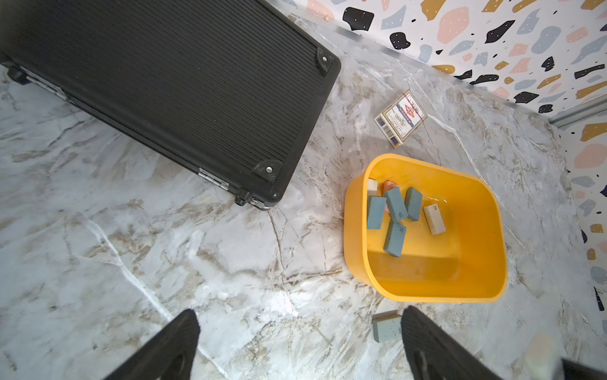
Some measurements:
the card pack, width
(A) 3.6 centimetres
(B) 8.8 centimetres
(C) 5.6 centimetres
(D) 13.7 centimetres
C
hey which is further back, the card pack or the black case
(A) the black case
(B) the card pack
B
